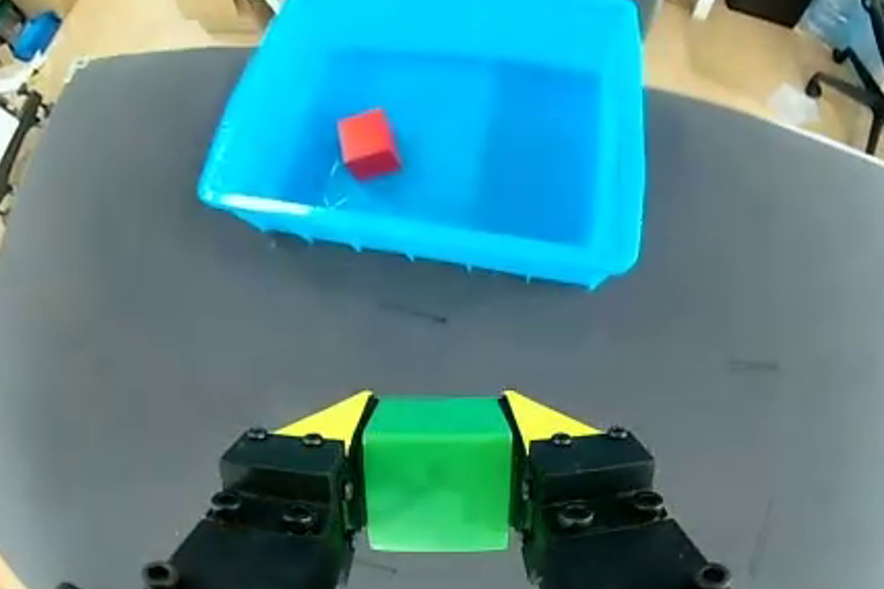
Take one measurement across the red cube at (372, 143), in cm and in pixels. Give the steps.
True size: about 3.2 cm
Edge pixels: (341, 152), (393, 138)
Size in the image = sqrt((393 - 341)^2 + (152 - 138)^2) = 54 px
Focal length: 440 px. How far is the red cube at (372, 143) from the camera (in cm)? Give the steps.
Depth = focal length * true size / size in the image = 440 * 3.2 / 54 = 26.1 cm
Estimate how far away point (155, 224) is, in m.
0.28
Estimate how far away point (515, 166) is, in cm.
26.5
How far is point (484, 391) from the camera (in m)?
0.23
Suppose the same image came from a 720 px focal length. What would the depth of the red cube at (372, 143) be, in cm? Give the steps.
Depth = focal length * true size / size in the image = 720 * 3.2 / 54 = 42.7 cm
